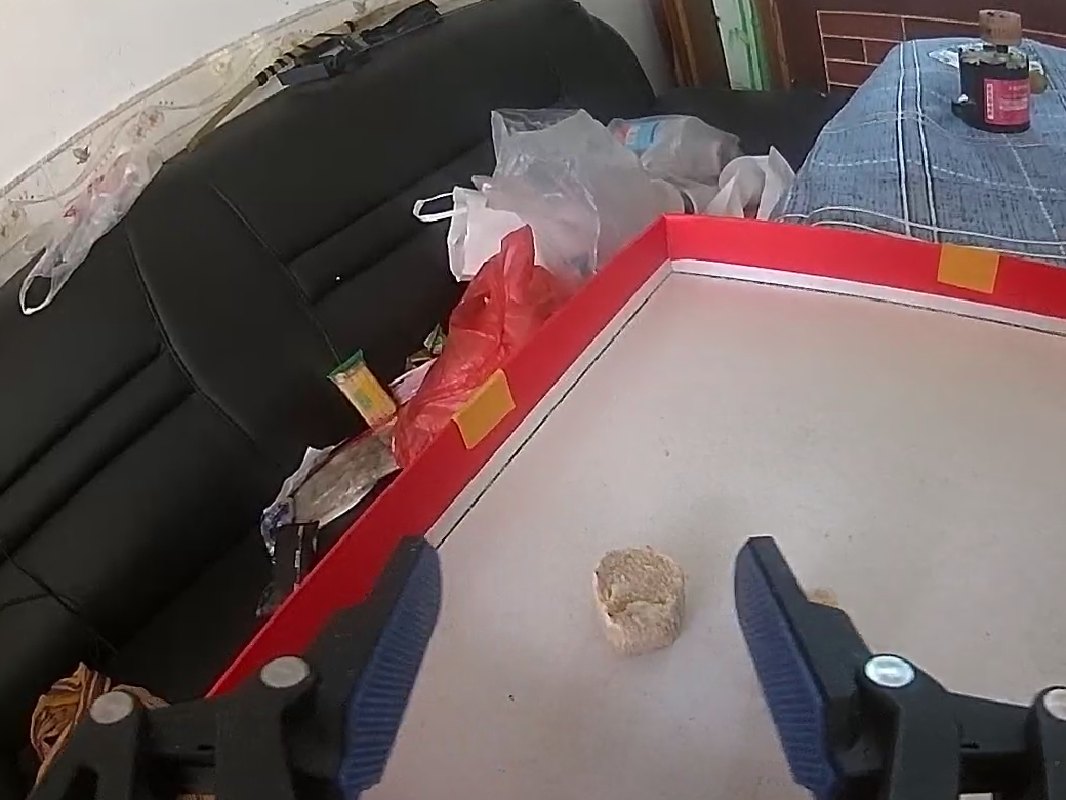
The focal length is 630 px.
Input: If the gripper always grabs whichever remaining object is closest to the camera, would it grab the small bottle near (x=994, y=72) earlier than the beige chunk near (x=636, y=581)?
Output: No
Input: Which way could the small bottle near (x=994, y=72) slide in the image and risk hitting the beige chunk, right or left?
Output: Left
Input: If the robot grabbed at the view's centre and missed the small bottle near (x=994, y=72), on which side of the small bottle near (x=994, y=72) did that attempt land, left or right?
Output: Left
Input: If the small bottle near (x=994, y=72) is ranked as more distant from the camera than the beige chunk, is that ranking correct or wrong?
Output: Correct
